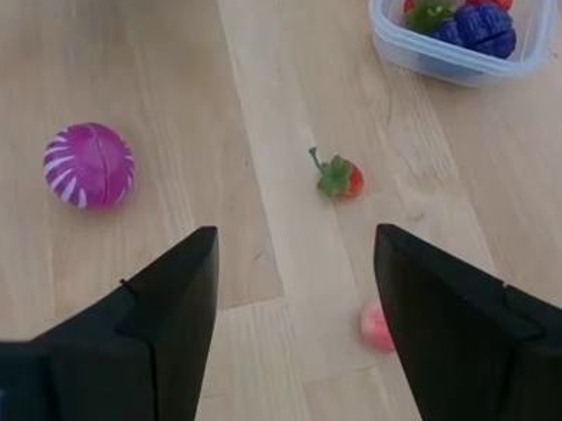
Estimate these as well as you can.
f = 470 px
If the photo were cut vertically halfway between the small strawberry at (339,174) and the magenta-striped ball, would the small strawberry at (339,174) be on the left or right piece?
Right
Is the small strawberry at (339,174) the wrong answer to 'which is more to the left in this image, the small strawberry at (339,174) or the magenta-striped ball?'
Yes
